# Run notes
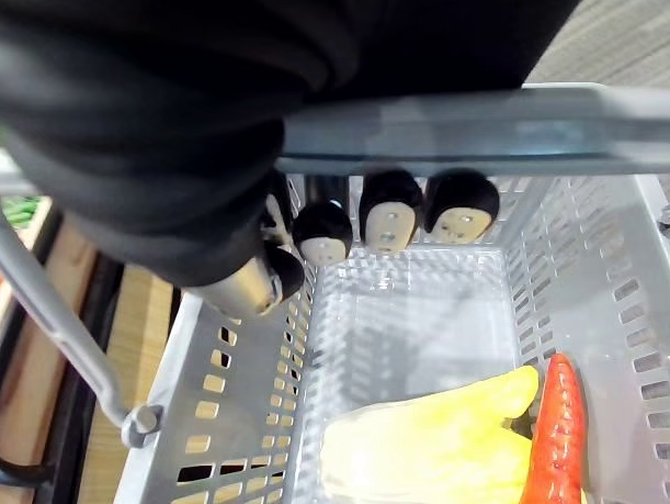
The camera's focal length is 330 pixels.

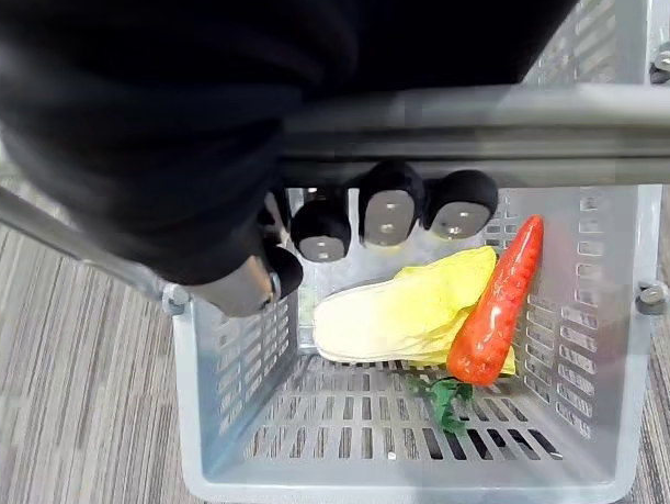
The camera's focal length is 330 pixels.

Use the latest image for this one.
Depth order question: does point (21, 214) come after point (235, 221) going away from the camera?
Yes.
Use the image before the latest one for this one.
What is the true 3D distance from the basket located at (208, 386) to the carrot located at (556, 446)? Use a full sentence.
The estimated distance from the carrot located at (556, 446) to the basket located at (208, 386) is 211 mm.
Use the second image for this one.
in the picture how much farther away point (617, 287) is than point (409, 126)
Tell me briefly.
The range offset of point (617, 287) beyond point (409, 126) is 132 mm.
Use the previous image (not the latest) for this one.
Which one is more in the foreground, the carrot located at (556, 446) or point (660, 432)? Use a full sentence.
Looking at the carrot located at (556, 446) and point (660, 432), the camera sits closer to point (660, 432).
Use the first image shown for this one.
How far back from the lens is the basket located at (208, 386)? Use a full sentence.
From where the picture was taken, the basket located at (208, 386) is about 177 mm away.
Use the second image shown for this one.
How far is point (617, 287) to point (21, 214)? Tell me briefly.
The straight-line distance between point (617, 287) and point (21, 214) is 293 mm.
